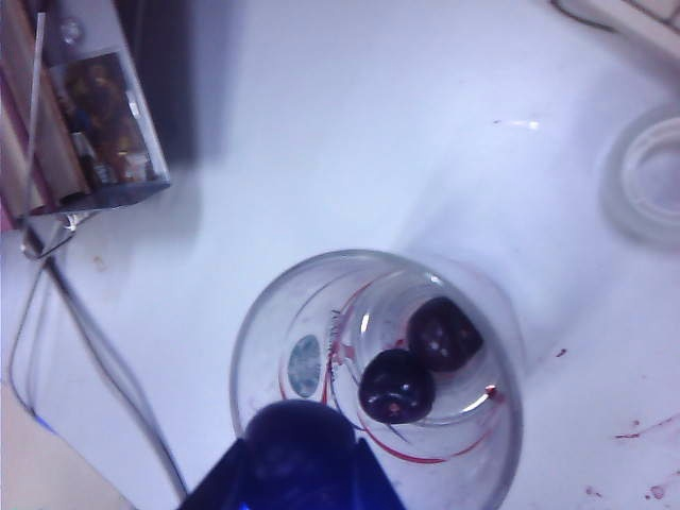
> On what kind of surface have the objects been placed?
The objects have been placed on a smooth, white tabletop.
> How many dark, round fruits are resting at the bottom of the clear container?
Two dark, round fruits are resting at the bottom of the container.
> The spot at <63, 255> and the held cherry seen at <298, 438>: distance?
266 mm
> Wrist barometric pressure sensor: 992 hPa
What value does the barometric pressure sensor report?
992 hPa
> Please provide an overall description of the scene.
A clear glass with dark, cherry-like fruits inside stands near the bottom of the view, with a dark blue gripper reaching over its rim. A box-like object and some cables lie to the left, while a pale ring-shaped object is at the right edge. Several small reddish stains are visible at the lower right.
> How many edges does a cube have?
Twelve edges
